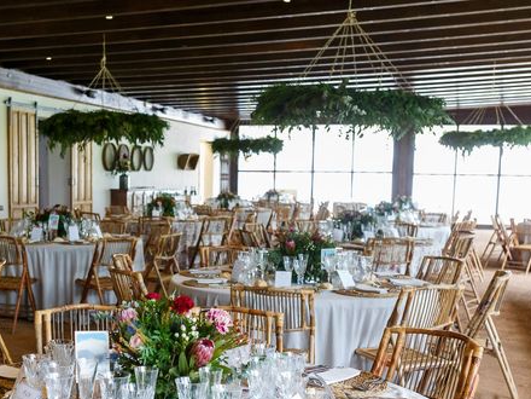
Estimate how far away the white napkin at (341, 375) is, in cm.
282.6
